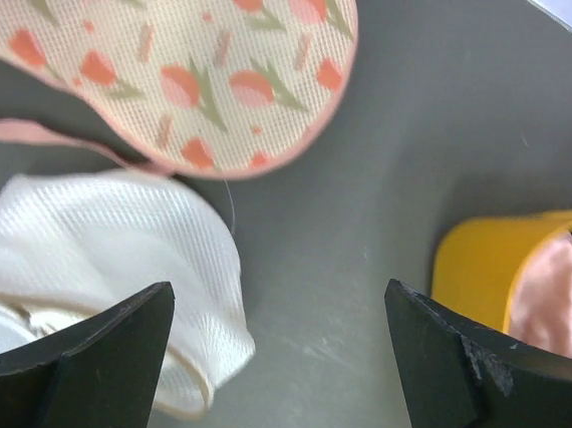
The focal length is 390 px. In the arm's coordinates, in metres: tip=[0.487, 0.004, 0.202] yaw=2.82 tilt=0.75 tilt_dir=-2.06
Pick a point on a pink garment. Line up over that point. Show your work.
Pink garment: pixel (552, 300)
Where the gripper would land: (246, 236)
Gap right in the picture ≈ 0.223 m
Gap up in the picture ≈ -0.045 m
Picture right, in the arm's axes = (cos(yaw), sin(yaw)) = (cos(2.82), sin(2.82)) = (-0.949, 0.316)
Picture up, in the arm's axes = (-sin(yaw), cos(yaw)) = (-0.316, -0.949)
Move = gap right × picture right + gap up × picture up = 0.223 × (-0.949, 0.316) + (-0.045) × (-0.316, -0.949) = (-0.197, 0.113) m
Target = tip + move = (0.487, 0.004) + (-0.197, 0.113) = (0.290, 0.117) m
Distance to move = √((-0.197)² + 0.113²) = 0.227 m
Already lined up (within 0.02 m)? 0.227 ≥ 0.02, so no
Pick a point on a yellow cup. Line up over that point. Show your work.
Yellow cup: pixel (483, 256)
Where the gripper would land: (246, 236)
Gap right in the picture ≈ 0.157 m
Gap up in the picture ≈ -0.008 m
Picture right, in the arm's axes = (cos(yaw), sin(yaw)) = (cos(2.82), sin(2.82)) = (-0.949, 0.316)
Picture up, in the arm's axes = (-sin(yaw), cos(yaw)) = (-0.316, -0.949)
Move = gap right × picture right + gap up × picture up = 0.157 × (-0.949, 0.316) + (-0.008) × (-0.316, -0.949) = (-0.146, 0.057) m
Target = tip + move = (0.487, 0.004) + (-0.146, 0.057) = (0.341, 0.061) m
Distance to move = √((-0.146)² + 0.057²) = 0.157 m
Already lined up (within 0.02 m)? 0.157 ≥ 0.02, so no
